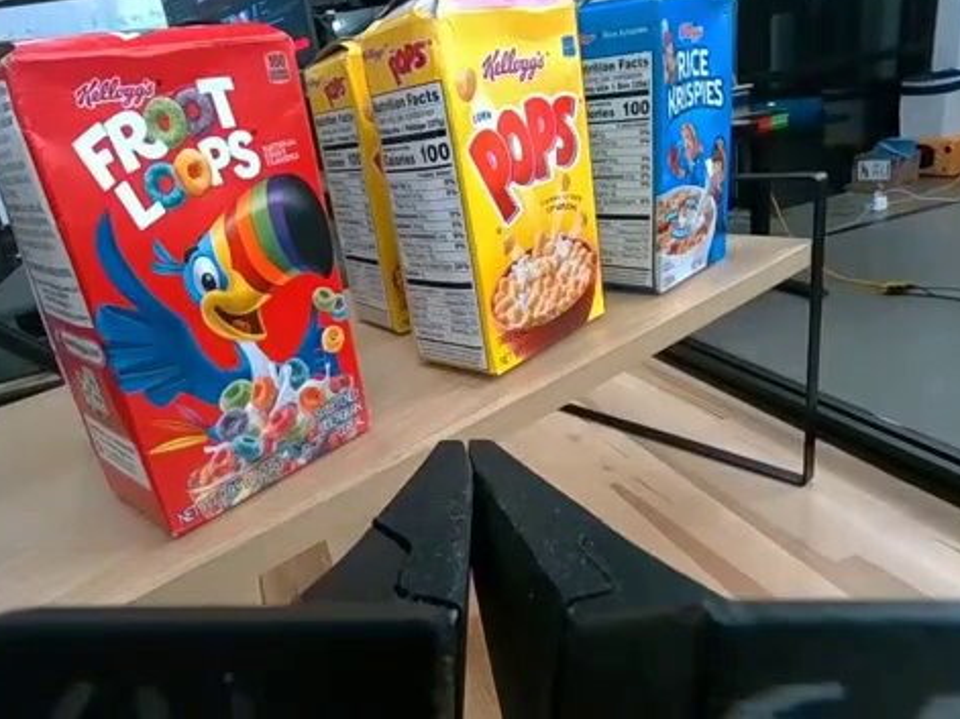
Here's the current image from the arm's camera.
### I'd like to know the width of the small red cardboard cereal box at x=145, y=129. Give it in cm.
7.8 centimeters

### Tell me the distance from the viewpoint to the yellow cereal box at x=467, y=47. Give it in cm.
20.9 centimeters

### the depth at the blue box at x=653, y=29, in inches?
10.0 inches

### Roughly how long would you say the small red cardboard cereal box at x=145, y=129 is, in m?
0.120 meters

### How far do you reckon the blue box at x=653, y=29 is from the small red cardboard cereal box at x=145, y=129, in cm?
19.9 centimeters

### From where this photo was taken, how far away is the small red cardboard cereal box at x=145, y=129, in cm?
15.3 centimeters

